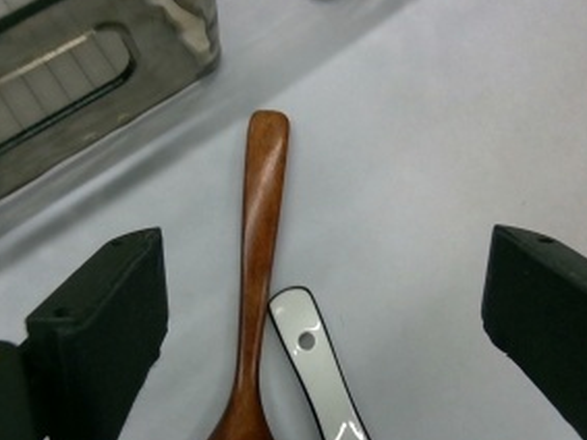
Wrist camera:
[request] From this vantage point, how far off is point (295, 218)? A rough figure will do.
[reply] roughly 0.18 m
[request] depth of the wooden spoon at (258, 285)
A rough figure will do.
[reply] roughly 0.17 m
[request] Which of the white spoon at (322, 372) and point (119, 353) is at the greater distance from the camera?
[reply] the white spoon at (322, 372)
